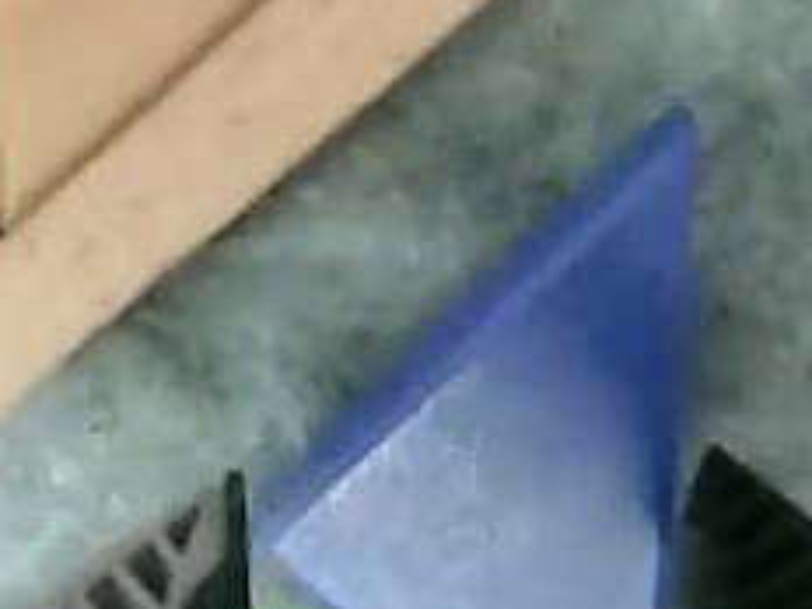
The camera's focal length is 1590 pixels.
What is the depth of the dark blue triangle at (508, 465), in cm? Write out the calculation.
Actual span ≈ 2.9 cm
Edges: (306, 452), (680, 477)
Apparent span = √((680 − 306)² + (477 − 452)²) = 375 px
Distance = focal length × actual span ÷ apparent span = 1590 × 2.9 ÷ 375 = 12.3 cm
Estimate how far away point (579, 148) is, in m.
0.121
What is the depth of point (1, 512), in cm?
13.5
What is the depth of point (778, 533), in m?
0.113
